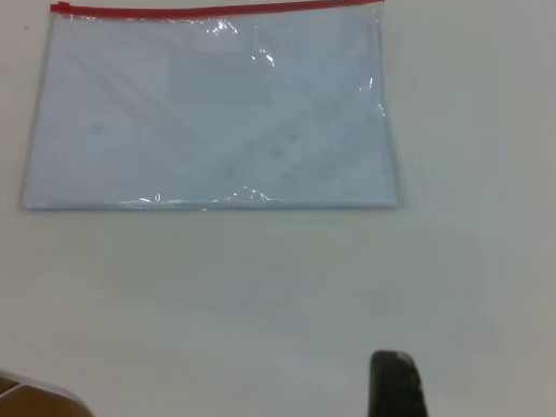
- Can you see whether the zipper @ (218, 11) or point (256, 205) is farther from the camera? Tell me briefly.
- The zipper @ (218, 11) is the more distant one.
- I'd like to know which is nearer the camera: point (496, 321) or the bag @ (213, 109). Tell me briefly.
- Point (496, 321) is in front.
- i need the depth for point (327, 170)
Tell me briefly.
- 574 millimeters or so.
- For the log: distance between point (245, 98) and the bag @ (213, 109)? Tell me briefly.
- Roughly 33 millimeters.
